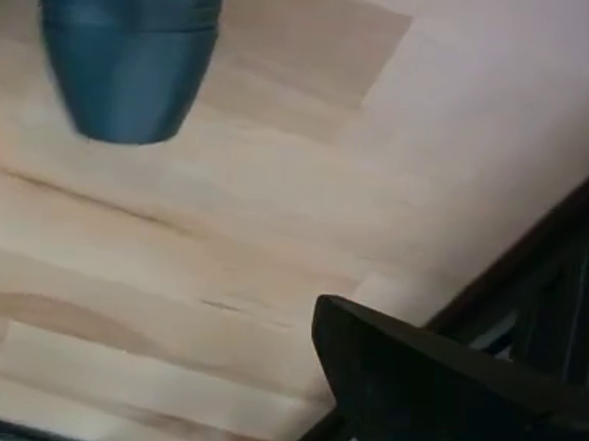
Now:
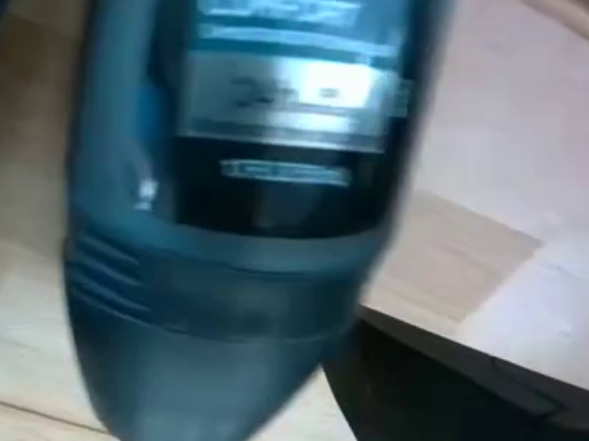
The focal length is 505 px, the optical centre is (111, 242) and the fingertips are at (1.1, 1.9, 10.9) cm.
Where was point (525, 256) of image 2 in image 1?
[402, 32]
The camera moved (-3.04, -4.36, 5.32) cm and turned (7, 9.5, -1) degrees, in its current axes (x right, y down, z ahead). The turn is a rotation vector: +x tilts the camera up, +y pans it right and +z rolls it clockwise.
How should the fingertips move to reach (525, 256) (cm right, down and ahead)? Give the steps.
Match in image 1: (402, 32)
Lens distortion: small
Without the rotation = (402, 32) rotated by (-7, -9.5, 1) degrees = (293, 118)
Disparity in x = 293 - 525 = -232 px
Pixels from centre = 293 - 111 = 182 px
Depth = (focal length * move right - pixels from centre * move ahead) / disparity = (505 * (-3.04) - 182 * 5.32) / (-232) = (-1535.2 - 968.24) / (-232) = -2503.44 / (-232) = 10.8 cm
Right of the camera = (x - centre x) * depth / focal length = (525 - 111) * 10.8 / 505 = 8.9 cm
Down from the camera = (y - centre y) * depth / focal length = (256 - 242) * 10.8 / 505 = 0.3 cm
From the fingertips = (right, down, depth) - fingertips = (8.9, 0.3, 10.8) - (1.1, 1.9, 10.9) = (7.8, -1.6, -0.1) cm
Between the fingers? no
